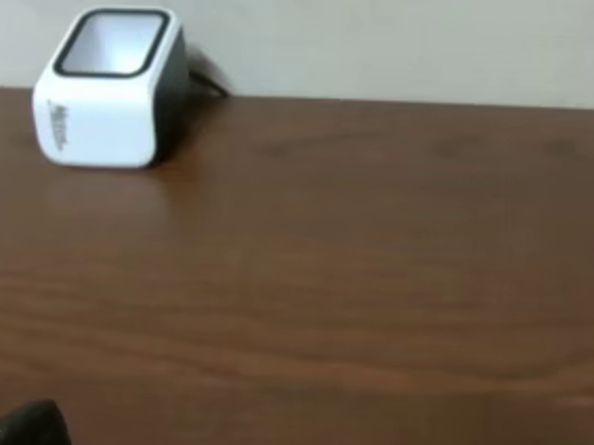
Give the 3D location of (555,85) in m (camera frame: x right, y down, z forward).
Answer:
(0.227, -0.121, 0.572)

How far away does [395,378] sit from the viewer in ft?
1.090

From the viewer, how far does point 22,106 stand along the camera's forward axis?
64.3cm

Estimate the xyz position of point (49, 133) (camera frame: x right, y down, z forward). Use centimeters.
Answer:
(-17.6, -6.5, 52.2)

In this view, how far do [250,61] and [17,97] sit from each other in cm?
21.9

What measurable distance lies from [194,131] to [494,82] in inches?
10.32

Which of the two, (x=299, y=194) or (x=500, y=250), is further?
(x=299, y=194)

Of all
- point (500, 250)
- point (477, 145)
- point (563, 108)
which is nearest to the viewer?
point (500, 250)

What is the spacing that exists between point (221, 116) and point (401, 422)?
14.45 inches

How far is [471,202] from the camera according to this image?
46.2 centimetres

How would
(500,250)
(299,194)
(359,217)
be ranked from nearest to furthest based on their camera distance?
(500,250) → (359,217) → (299,194)

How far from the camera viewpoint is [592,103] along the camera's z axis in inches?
22.64

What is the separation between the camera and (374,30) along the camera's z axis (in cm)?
57.7

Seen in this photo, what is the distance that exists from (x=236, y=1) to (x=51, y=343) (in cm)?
33.6

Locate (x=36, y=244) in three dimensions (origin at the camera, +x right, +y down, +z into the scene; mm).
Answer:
(-160, 13, 455)

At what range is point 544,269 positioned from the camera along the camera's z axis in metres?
0.394

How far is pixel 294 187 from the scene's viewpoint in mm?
494

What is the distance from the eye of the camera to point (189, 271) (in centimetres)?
41.9

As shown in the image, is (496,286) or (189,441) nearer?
(189,441)

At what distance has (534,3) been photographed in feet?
1.766

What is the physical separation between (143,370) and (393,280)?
0.473 feet

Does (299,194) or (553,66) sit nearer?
(299,194)

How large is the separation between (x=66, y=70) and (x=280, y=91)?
185 mm
